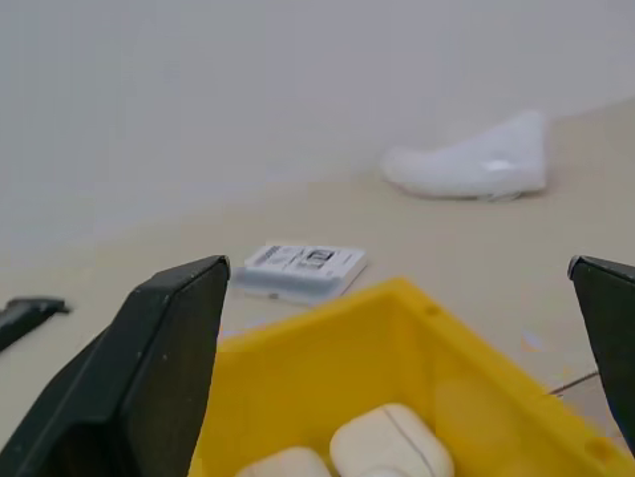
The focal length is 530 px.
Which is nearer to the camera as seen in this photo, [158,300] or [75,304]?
[158,300]

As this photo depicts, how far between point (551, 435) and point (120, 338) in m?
0.130

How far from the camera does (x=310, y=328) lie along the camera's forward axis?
217 mm

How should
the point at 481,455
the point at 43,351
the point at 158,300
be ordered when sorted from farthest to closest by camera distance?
1. the point at 43,351
2. the point at 481,455
3. the point at 158,300

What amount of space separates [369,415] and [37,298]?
30.6 cm

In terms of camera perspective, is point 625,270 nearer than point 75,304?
Yes

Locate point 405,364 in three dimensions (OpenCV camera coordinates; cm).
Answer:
(3.9, 5.5, 22.6)

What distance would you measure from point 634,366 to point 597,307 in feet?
0.047

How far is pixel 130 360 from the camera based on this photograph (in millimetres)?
65

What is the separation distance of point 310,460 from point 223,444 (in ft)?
0.111

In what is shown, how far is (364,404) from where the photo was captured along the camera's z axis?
0.227m

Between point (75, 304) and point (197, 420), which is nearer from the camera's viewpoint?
point (197, 420)

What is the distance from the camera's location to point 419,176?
51.5cm

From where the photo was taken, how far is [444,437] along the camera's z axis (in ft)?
0.705

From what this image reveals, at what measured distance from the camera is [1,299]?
44.2 centimetres

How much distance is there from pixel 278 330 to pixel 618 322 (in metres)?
0.147

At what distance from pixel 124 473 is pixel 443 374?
0.530ft

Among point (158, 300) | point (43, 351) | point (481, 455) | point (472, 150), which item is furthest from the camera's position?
point (472, 150)

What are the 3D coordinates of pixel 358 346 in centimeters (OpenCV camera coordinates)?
(1.7, 4.6, 22.3)

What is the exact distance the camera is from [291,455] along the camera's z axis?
0.675 ft

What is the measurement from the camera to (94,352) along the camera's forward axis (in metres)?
0.067

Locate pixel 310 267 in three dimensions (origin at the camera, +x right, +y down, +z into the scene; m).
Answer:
(-0.005, 0.022, 0.398)

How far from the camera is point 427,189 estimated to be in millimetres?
512
